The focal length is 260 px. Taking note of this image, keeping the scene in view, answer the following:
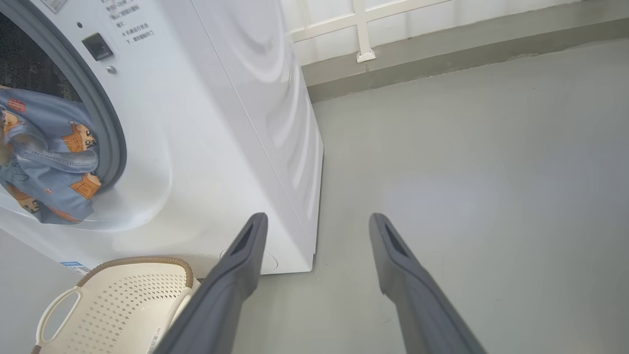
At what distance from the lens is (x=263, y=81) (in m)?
0.37

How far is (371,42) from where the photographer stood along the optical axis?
1016mm

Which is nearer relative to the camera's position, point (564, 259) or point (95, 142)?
point (95, 142)

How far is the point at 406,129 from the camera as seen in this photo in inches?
28.11

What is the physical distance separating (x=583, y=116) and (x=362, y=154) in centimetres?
50.7

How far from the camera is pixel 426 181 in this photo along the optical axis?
0.57 m

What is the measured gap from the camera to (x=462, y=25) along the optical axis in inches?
37.39

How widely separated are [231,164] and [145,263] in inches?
13.29

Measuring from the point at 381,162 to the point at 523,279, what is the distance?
0.36m

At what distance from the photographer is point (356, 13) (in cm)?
86.8

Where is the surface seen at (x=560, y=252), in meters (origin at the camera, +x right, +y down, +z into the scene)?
(0.386, 0.119, 0.395)

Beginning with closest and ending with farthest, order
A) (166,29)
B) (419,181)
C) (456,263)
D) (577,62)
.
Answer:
(166,29) → (456,263) → (419,181) → (577,62)

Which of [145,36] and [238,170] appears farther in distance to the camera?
[238,170]

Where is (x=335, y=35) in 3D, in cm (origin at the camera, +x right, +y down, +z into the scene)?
(7.6, -52.3, 94.6)

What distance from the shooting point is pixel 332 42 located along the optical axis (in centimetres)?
96.6

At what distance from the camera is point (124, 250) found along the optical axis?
1.549 feet

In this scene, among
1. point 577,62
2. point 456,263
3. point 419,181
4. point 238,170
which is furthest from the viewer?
point 577,62

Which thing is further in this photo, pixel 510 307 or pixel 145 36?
pixel 510 307

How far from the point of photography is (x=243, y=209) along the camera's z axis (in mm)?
362

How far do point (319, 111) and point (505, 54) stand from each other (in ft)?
2.06

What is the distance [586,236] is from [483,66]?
24.78 inches

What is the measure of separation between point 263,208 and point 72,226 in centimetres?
36.5

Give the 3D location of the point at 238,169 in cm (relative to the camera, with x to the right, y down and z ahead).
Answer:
(-9.2, -0.9, 30.7)
